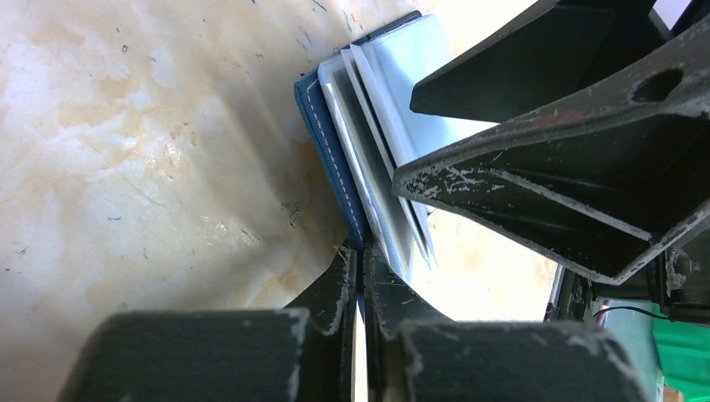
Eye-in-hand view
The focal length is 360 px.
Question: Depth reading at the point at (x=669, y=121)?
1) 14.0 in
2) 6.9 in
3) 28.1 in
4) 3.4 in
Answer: 4

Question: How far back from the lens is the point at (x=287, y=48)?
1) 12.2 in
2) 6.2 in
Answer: 2

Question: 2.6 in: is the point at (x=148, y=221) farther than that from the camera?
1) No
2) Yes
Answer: 2

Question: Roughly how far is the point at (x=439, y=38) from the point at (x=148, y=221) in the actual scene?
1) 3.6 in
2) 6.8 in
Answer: 2

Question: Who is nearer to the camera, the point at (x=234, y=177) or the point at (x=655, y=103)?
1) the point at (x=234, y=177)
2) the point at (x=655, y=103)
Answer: 2

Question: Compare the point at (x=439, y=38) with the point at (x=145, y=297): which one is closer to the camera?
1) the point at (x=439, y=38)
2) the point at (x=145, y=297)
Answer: 2

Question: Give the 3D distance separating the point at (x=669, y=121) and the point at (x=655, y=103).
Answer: 0.6 in.

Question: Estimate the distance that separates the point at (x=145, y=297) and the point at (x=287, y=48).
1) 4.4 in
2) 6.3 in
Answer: 1

